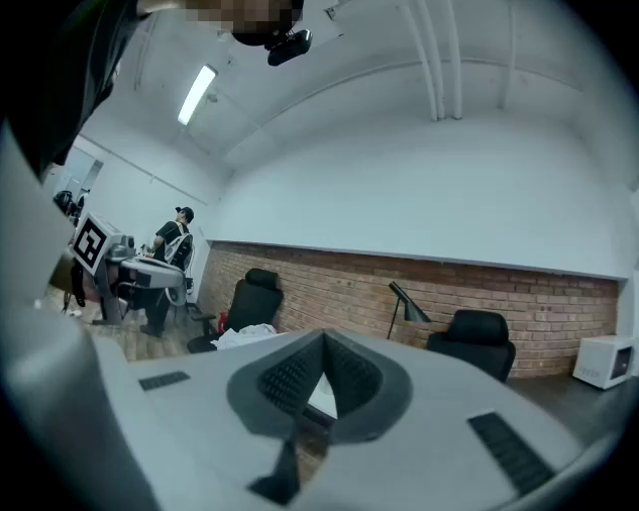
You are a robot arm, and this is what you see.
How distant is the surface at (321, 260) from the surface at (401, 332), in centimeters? 81 cm
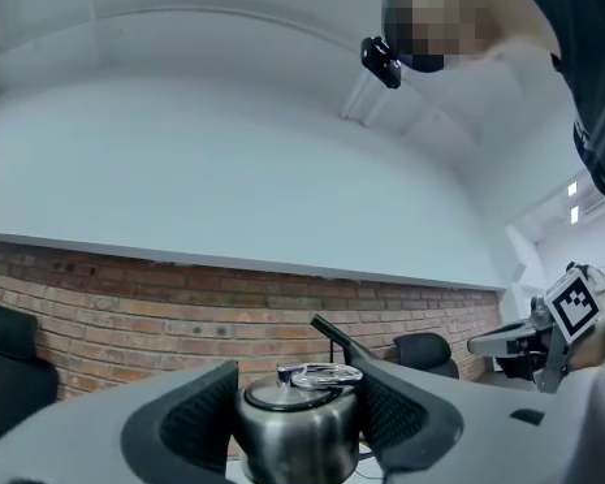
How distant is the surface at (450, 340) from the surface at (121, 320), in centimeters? 169 cm
